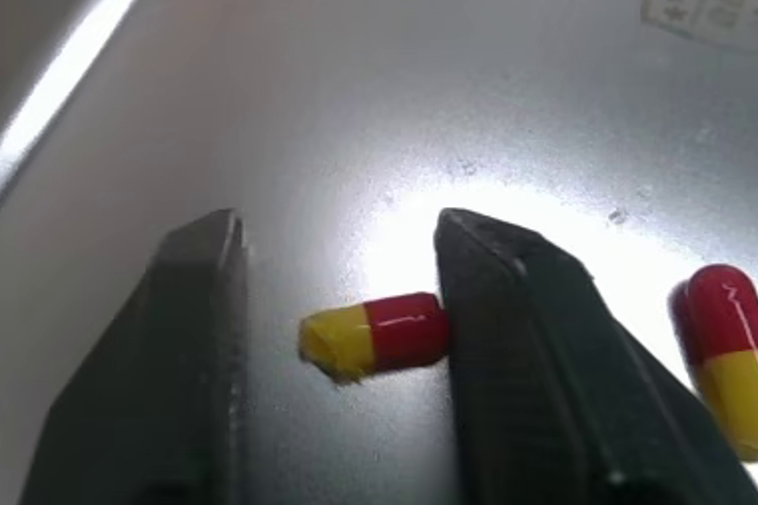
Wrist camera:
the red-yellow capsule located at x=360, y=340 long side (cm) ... 1.9
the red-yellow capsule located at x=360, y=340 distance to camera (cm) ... 9.7
